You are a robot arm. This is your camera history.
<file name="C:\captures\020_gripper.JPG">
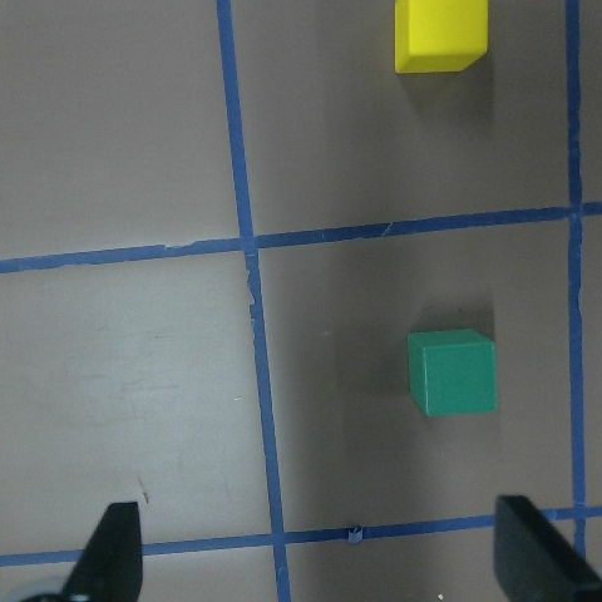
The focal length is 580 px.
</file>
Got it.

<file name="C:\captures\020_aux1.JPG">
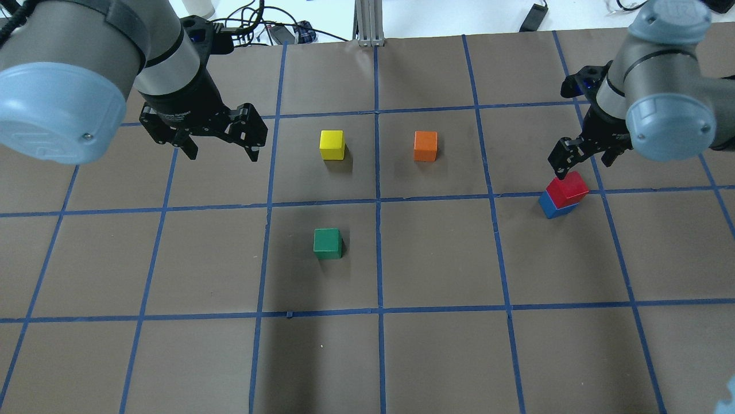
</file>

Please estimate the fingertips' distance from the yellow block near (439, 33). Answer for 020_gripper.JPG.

~12.6 in

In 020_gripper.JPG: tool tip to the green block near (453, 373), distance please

~10.3 in

